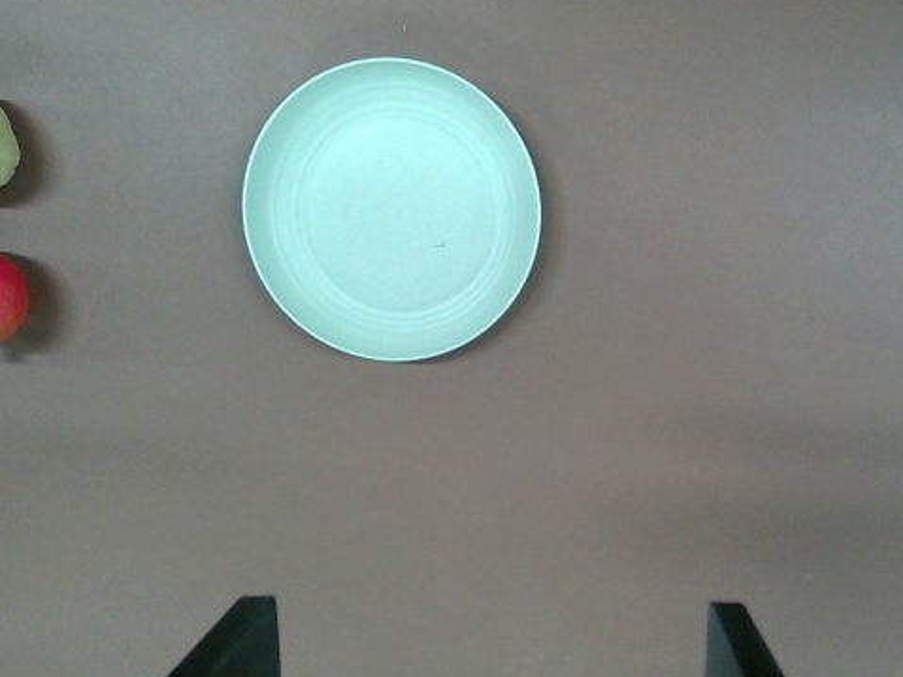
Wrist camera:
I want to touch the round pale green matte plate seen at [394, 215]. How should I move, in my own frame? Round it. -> 10 cm left, 12 cm up, 42 cm forward
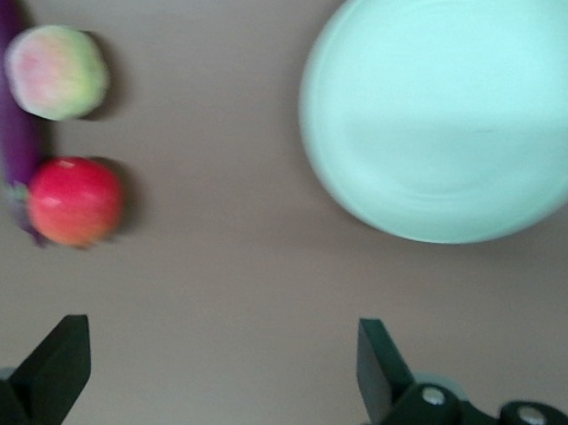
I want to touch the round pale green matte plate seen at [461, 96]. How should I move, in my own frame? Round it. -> 18 cm right, 9 cm up, 21 cm forward
